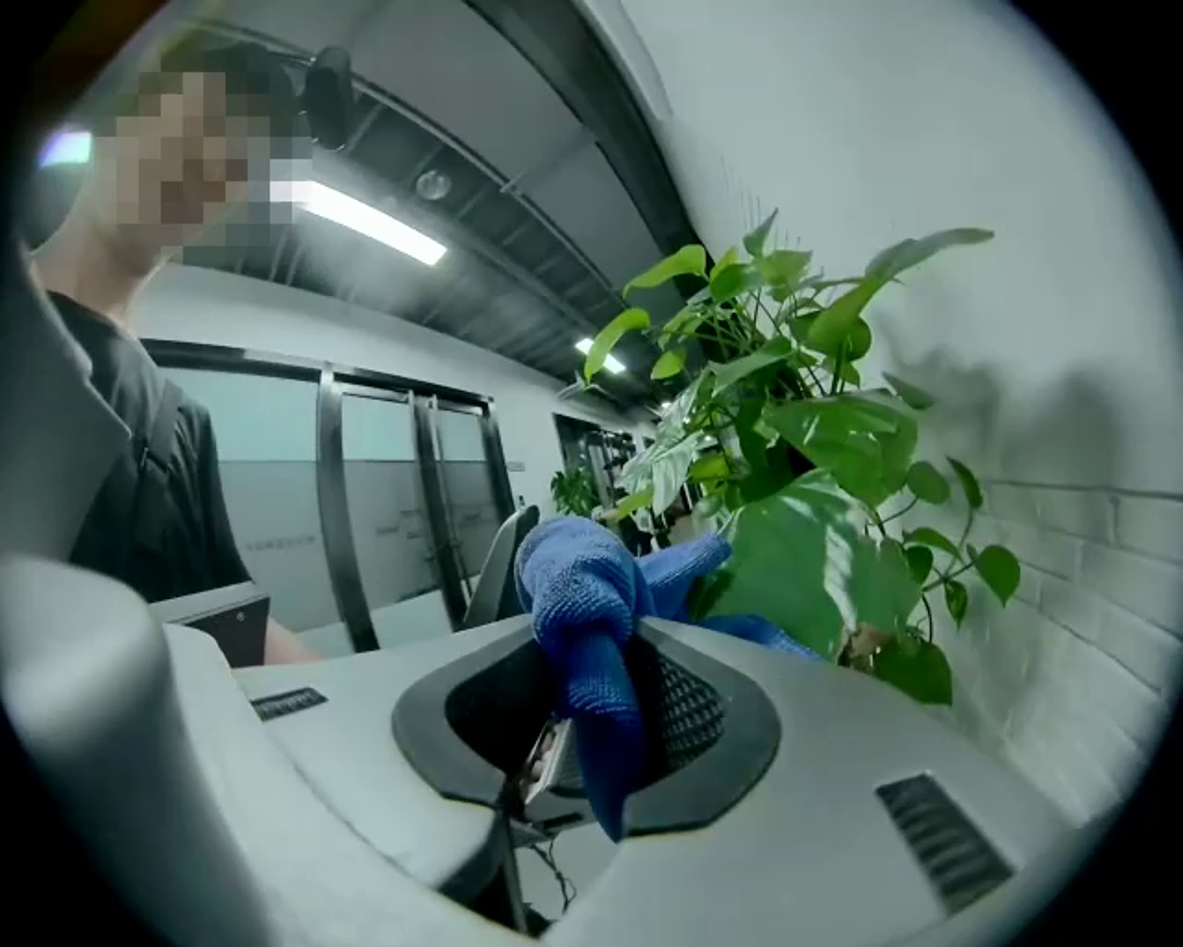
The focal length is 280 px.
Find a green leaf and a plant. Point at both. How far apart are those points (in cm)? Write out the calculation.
Green leaf: pixel (631, 320), depth ≈ 44.9 cm
Plant: pixel (779, 380), depth ≈ 40.9 cm
Offset in the image plane ≈ 26.9 cm
Depth offset = 44.9 - 40.9 = 4.0 cm
Straight-line distance = √(offset in the image plane² + depth offset²) = √(26.9² + 4.0²) = 27.2 cm
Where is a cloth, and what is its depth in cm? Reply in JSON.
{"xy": [585, 592], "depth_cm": 8.0}
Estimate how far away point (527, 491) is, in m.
3.469
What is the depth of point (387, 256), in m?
1.670
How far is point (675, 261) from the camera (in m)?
0.335
